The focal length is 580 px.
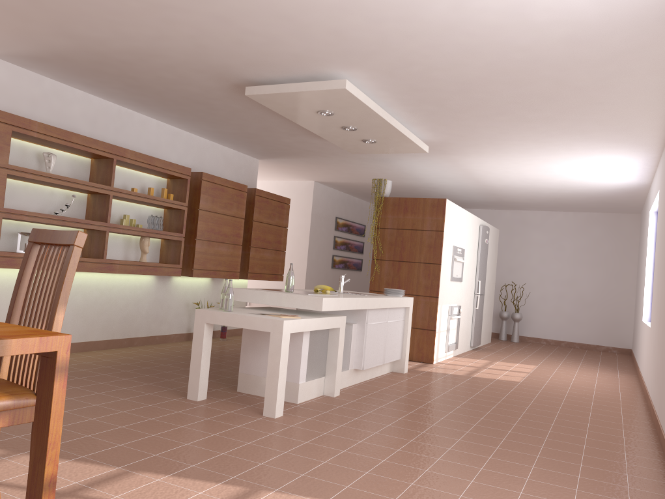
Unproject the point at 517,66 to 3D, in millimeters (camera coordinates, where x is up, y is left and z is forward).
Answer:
(1248, -1264, 3947)

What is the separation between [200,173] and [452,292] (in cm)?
351

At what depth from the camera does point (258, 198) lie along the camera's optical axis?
7607 millimetres

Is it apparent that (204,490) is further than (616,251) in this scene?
No

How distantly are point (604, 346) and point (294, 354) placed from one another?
8000 mm

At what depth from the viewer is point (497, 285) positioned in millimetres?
11250

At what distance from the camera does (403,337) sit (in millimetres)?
6069

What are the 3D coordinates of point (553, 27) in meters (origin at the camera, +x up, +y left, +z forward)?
(1.27, -1.26, 3.31)

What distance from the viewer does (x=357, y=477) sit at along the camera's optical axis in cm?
283

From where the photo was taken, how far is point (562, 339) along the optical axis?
10.7 m

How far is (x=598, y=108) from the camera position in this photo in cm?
468

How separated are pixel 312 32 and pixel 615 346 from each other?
352 inches

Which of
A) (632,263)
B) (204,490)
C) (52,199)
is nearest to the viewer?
(204,490)

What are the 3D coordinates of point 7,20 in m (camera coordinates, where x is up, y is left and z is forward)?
(1.55, 2.20, 3.91)

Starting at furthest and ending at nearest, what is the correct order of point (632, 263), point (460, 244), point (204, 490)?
point (632, 263), point (460, 244), point (204, 490)

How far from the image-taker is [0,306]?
488 centimetres

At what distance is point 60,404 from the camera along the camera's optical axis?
169 centimetres

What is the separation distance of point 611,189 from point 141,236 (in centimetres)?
637

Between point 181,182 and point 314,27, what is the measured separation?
3.26 m

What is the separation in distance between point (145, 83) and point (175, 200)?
5.31 ft

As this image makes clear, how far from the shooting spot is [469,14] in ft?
10.6

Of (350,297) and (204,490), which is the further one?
(350,297)

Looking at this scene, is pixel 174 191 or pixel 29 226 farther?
pixel 174 191
